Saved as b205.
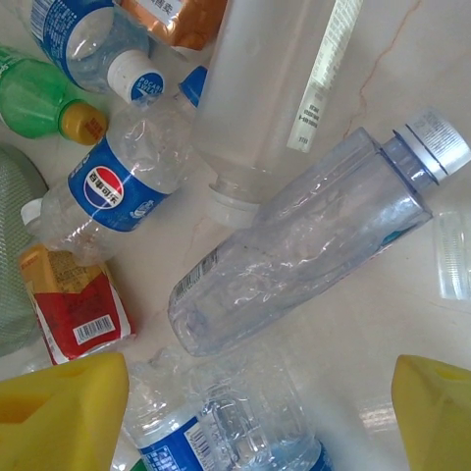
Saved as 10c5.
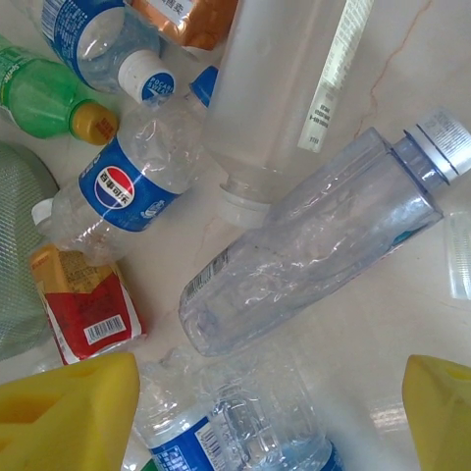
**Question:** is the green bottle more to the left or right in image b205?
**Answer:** Left.

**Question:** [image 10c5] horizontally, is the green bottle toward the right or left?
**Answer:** Left.

